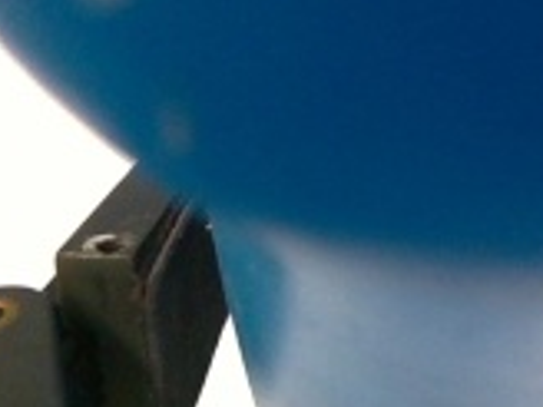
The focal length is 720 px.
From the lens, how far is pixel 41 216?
194 millimetres

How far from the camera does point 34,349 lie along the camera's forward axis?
0.067 meters

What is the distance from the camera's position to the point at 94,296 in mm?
74

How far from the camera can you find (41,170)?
20.3 cm
